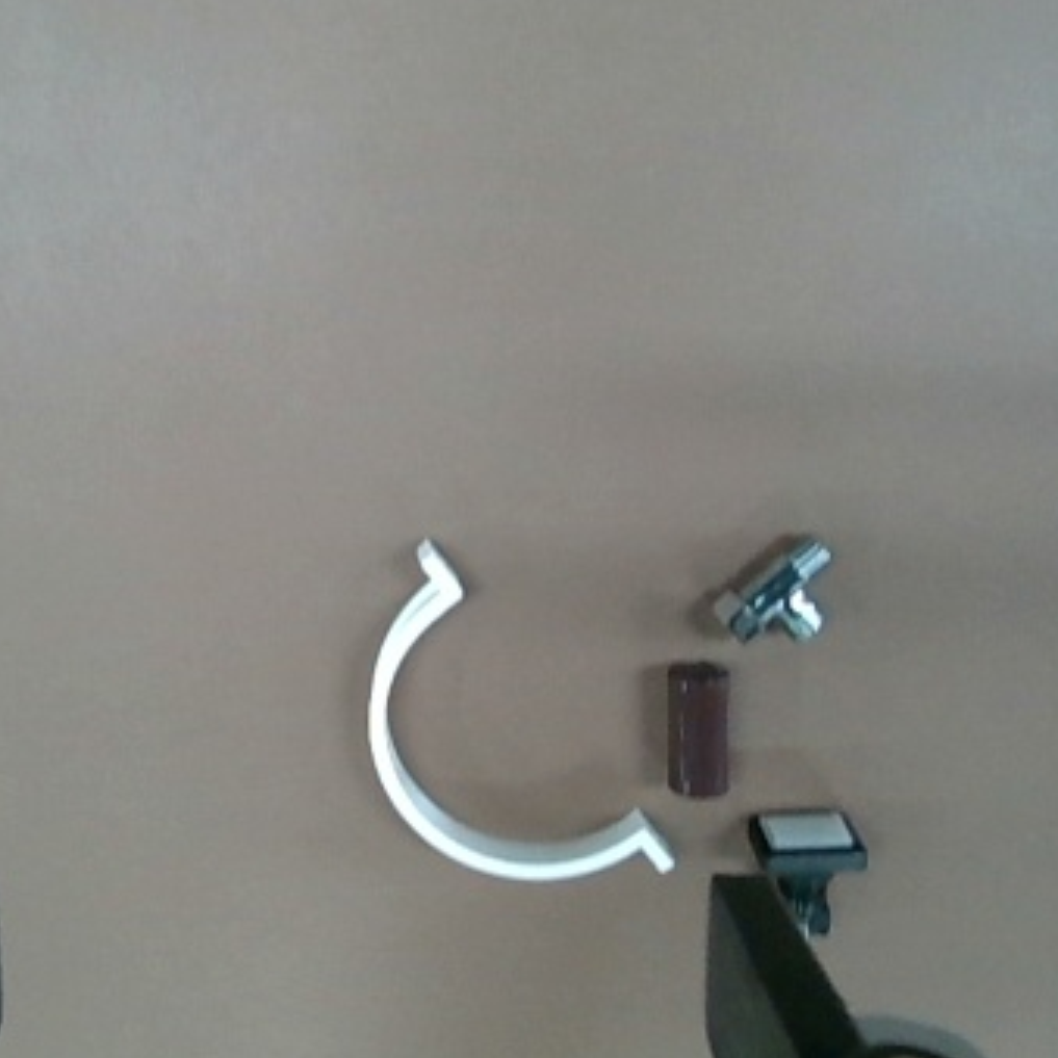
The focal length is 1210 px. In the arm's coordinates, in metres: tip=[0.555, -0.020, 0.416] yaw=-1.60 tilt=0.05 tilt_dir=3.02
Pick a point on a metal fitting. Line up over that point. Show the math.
Metal fitting: pixel (775, 597)
Where the gripper would land: (411, 492)
Gap right in the picture ≈ 0.172 m
Gap up in the picture ≈ -0.051 m
Picture right, in the arm's axes = (cos(yaw), sin(yaw)) = (cos(-1.60), sin(-1.60)) = (-0.029, -1.000)
Picture up, in the arm's axes = (-sin(yaw), cos(yaw)) = (1.000, -0.029)
Move = gap right * picture right + gap up * picture up = 0.172 * (-0.029, -1.000) + (-0.051) * (1.000, -0.029) = (-0.056, -0.171) m
Goal = tip + move = (0.555, -0.020) + (-0.056, -0.171) = (0.499, -0.191) m
Length of the move = sqrt((-0.056)^2 + (-0.171)^2) = 0.180 m
Lined up before moving (within 0.02 m)? 0.180 >= 0.02, so no
